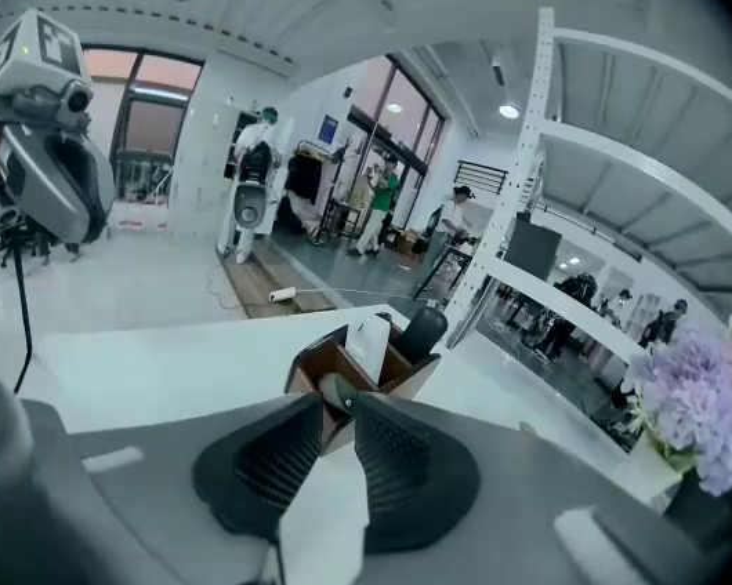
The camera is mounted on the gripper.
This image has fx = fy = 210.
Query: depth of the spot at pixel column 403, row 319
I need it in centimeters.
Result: 64.3 cm
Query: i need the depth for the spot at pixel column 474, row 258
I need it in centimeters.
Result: 55.8 cm
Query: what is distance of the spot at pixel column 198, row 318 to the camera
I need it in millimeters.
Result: 1211 mm
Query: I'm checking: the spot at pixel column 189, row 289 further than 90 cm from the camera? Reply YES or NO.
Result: YES
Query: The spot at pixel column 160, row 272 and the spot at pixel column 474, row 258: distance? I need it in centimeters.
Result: 233.1 cm
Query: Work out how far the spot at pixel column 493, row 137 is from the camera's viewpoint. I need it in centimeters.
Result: 455.2 cm
